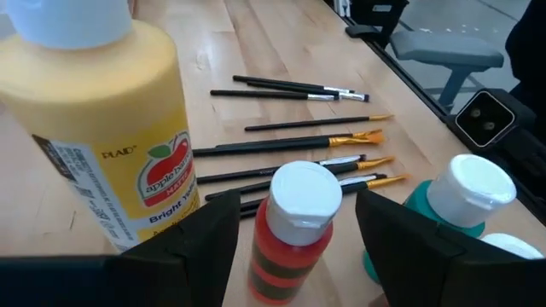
1. Looking at the frame, which way is the yellow bottle from the white cap at pixel <305, 195>, up or down?
Up.
2. What horizontal direction, left or right, takes the white cap at pixel <305, 195> to the yellow bottle in this picture?
Left.
